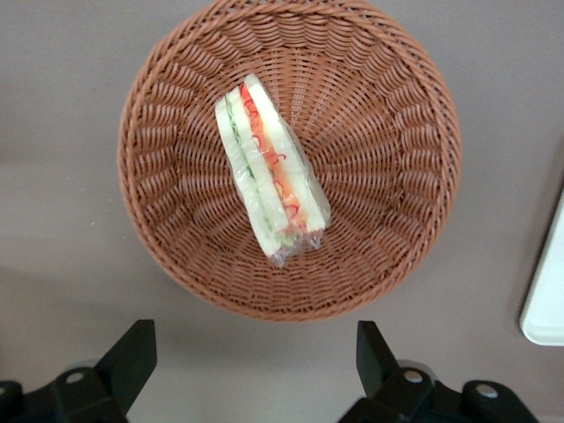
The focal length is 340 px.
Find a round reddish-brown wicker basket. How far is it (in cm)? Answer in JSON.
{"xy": [387, 133], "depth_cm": 31.7}
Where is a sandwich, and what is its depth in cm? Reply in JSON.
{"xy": [269, 173], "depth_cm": 24.7}
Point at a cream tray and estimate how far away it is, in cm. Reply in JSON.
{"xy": [545, 299], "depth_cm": 39.4}
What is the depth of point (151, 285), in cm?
39.8
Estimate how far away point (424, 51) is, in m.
0.25
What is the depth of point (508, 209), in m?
0.36
